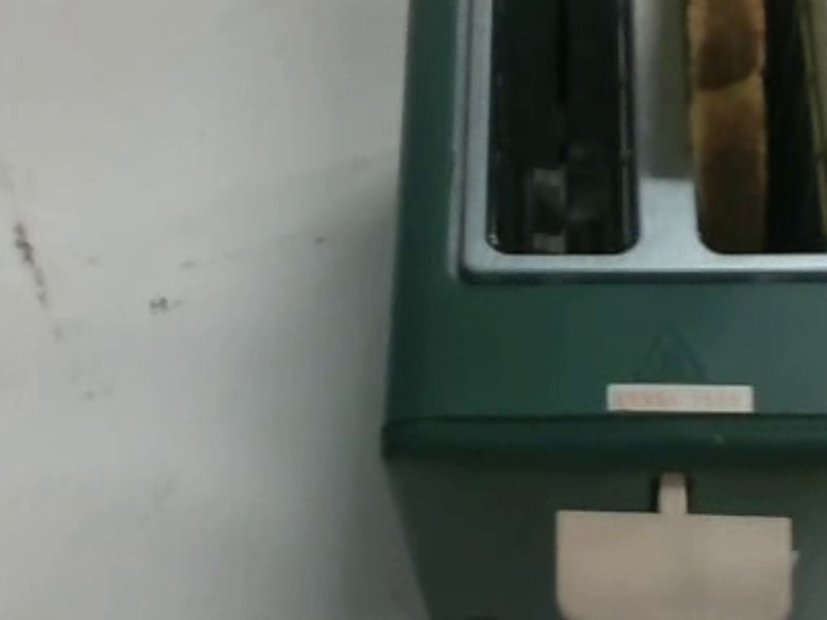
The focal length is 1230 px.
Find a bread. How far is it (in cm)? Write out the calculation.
Location: (737, 78)
Edge pixels: (691, 98), (765, 95)
Apparent size = √((765 - 691)² + (98 - 95)²) = 74 px
Actual size ≈ 1.6 cm
Distance from the camera = focal length × actual size / apparent size = 1230 × 1.6 / 74 = 26.6 cm
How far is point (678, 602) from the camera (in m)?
0.270
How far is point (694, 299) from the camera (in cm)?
27.0
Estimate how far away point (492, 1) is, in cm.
32.1
